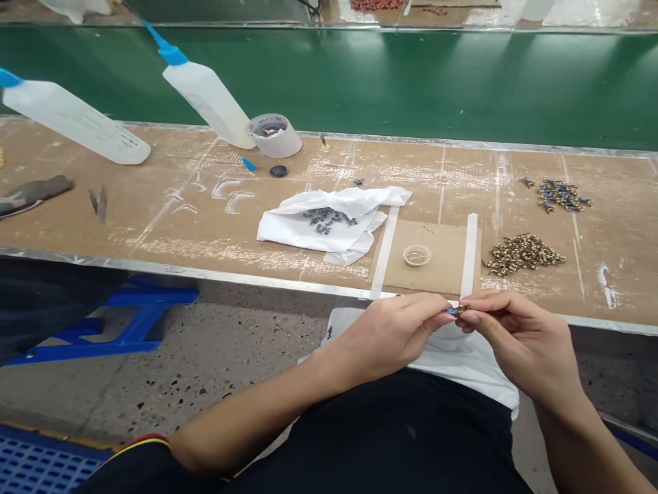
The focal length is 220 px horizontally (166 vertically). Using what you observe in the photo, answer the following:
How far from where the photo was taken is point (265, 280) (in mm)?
370

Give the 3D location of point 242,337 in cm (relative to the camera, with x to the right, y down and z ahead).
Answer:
(-38.0, 55.5, 113.0)

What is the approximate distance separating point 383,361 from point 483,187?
386mm

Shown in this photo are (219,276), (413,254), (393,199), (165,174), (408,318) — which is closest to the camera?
(408,318)

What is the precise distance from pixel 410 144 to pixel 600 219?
385 millimetres

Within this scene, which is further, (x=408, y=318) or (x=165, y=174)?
(x=165, y=174)

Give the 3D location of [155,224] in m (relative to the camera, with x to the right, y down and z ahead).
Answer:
(-0.298, -0.054, 0.472)

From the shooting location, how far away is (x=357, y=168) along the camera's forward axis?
0.419m

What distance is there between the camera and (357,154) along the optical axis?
0.434 meters

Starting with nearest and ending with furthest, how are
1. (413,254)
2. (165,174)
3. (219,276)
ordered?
(413,254) < (219,276) < (165,174)

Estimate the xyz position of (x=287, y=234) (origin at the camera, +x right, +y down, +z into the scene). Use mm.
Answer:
(-63, -26, 379)

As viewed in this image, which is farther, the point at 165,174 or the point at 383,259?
the point at 165,174

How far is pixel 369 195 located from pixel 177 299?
133.7 cm

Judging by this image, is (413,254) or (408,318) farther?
(413,254)

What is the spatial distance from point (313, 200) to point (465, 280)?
277 mm

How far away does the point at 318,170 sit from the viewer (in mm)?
440

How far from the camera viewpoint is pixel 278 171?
45.5 centimetres

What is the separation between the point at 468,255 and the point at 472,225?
0.070 m

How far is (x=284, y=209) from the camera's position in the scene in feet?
1.238

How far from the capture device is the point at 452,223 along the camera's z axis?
0.323 m

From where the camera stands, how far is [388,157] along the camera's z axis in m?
0.413

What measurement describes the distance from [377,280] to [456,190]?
255 mm

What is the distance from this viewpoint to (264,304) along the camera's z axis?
1.156 meters
